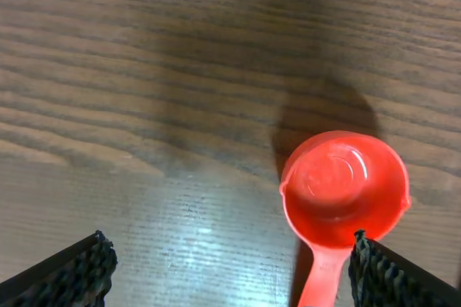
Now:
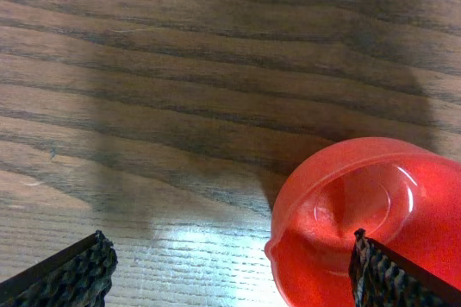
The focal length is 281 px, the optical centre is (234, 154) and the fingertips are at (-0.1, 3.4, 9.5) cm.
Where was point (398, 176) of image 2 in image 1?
[356, 157]
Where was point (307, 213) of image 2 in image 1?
[302, 181]
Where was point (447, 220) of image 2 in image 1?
[383, 181]
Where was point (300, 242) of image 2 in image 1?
[299, 199]
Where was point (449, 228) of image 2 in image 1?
[384, 185]
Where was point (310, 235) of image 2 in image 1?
[305, 195]
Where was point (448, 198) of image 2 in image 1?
[382, 167]
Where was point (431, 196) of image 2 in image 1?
[374, 168]
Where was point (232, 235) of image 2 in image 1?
[254, 196]
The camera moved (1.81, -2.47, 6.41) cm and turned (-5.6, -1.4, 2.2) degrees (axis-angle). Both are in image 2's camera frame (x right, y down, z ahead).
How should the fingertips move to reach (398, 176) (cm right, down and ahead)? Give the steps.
In image 1: (356, 157)
Lens distortion: small
Corrected for the turn = (356, 157) rotated by (5.6, 1.4, -2.2) degrees = (364, 124)
Shift in y = 124 - 176 = -52 px
Pixels from centre = 124 - 154 = -30 px
Depth = (focal length × move down - pixels from centre × move ahead) / shift = (281 × (-2.47) - (-30) × 6.41) / (-52) = (-694.07 - (-192.3)) / (-52) = -501.77 / (-52) = 9.6 cm
Right of the camera = (x - centre x) × depth / focal length = (398 - 234) × 9.6 / 281 = 5.6 cm
Down from the camera = (y - centre y) × depth / focal length = (176 - 154) × 9.6 / 281 = 0.8 cm
Offset = (right, down, depth) - fingertips = (5.6, 0.8, 9.6) - (-0.1, 3.4, 9.5) = (5.7, -2.6, 0.1) cm
Between the fingers? no
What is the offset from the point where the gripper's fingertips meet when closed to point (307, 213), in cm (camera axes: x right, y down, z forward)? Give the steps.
In image 1: (302, 181)
Lens distortion: small
Corrected for the turn = (302, 181) rotated by (5.6, 1.4, -2.2) degrees = (309, 151)
Shift in y = 151 - 213 = -62 px
Pixels from centre = 151 - 154 = -3 px
Depth = (focal length × move down - pixels from centre × move ahead) / shift = (281 × (-2.47) - (-3) × 6.41) / (-62) = (-694.07 - (-19.23)) / (-62) = -674.84 / (-62) = 10.9 cm
Right of the camera = (x - centre x) × depth / focal length = (307 - 234) × 10.9 / 281 = 2.8 cm
Down from the camera = (y - centre y) × depth / focal length = (213 - 154) × 10.9 / 281 = 2.3 cm
Offset = (right, down, depth) - fingertips = (2.8, 2.3, 10.9) - (-0.1, 3.4, 9.5) = (2.9, -1.1, 1.4) cm
Between the fingers? no
